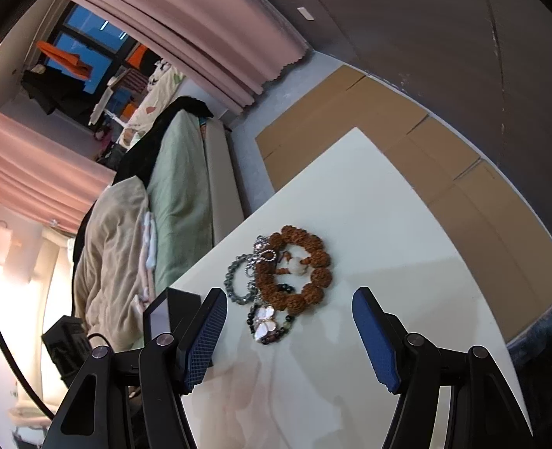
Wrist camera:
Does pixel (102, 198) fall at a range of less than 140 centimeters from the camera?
Yes.
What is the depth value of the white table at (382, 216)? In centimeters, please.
20 centimeters.
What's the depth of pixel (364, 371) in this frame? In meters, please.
0.16 meters.
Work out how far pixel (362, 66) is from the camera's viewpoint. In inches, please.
35 inches.
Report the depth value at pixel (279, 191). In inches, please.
12 inches.
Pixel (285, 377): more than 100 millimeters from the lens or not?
Yes.
